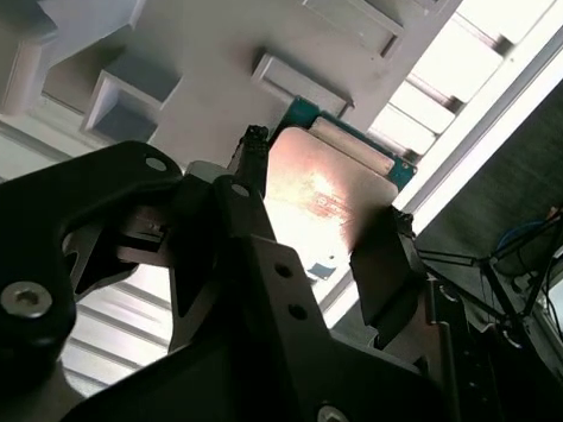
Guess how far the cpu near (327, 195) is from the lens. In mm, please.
That's 149 mm.
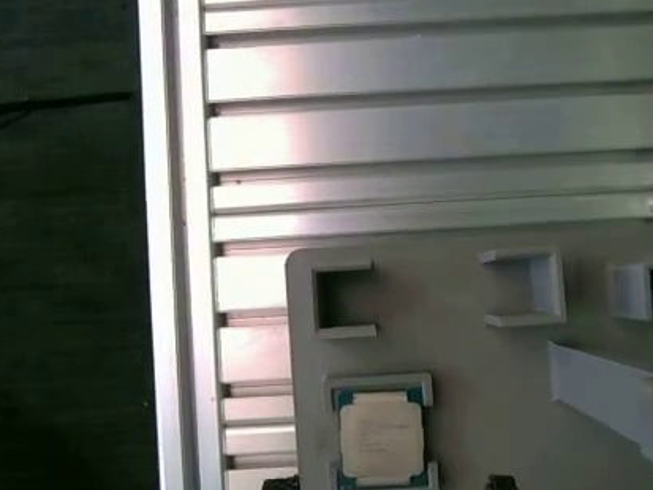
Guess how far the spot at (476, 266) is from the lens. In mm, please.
That's 343 mm.
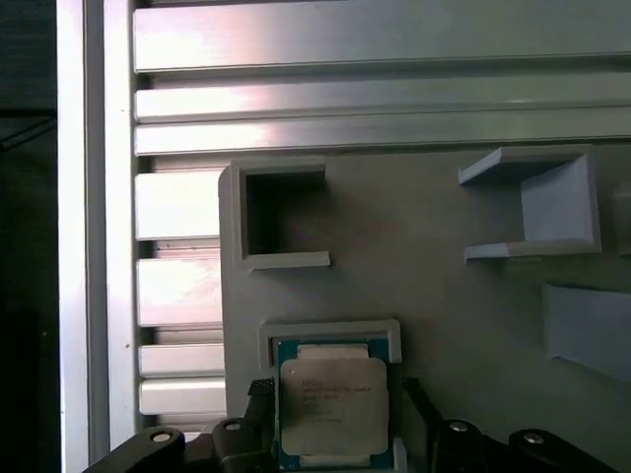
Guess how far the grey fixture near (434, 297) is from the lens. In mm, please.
That's 172 mm.
